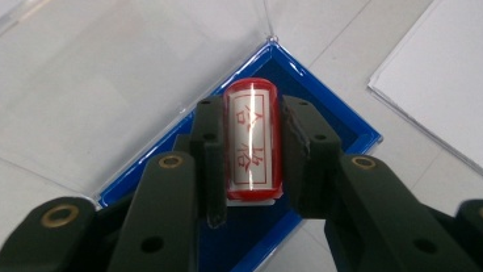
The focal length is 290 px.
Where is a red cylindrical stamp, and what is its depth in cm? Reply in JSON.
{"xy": [252, 124], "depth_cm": 10.3}
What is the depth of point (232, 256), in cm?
14.3
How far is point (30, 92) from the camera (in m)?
0.18
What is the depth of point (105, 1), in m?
0.19
